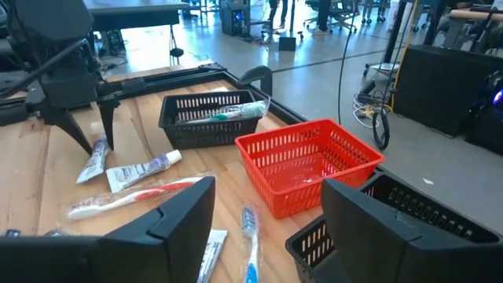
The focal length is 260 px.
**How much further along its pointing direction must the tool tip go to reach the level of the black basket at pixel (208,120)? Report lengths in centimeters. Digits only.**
30

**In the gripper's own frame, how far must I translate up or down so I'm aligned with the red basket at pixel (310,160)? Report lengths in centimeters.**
down 10

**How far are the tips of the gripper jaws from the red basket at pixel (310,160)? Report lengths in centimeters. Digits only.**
28

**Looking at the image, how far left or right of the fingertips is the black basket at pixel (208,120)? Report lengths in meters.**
left 0.08

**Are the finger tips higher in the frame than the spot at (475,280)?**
yes

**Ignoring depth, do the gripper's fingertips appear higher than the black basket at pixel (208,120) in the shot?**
no

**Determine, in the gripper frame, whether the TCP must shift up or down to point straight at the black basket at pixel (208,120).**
down

